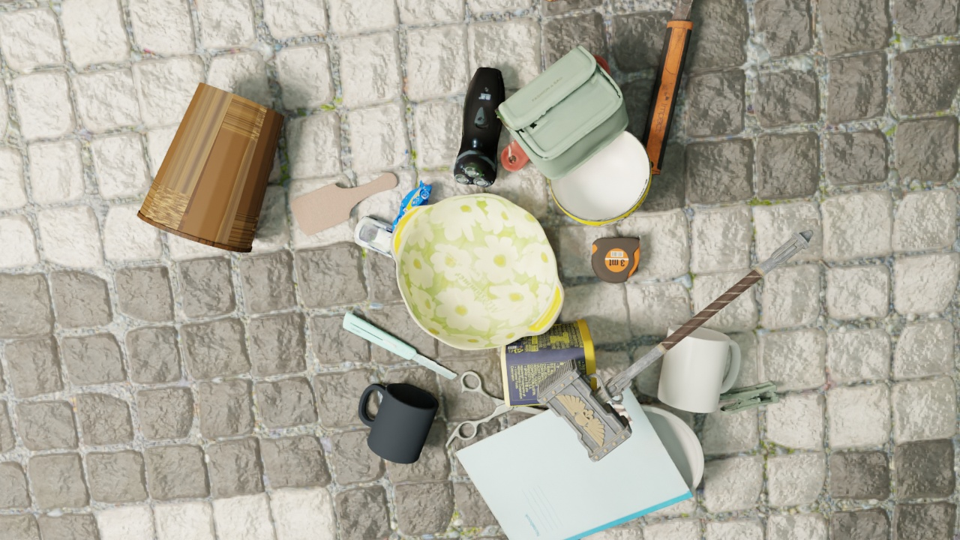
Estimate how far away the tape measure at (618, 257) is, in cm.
85.8
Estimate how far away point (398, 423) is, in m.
0.85
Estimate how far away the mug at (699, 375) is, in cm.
86.4
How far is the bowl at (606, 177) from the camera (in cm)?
81.8
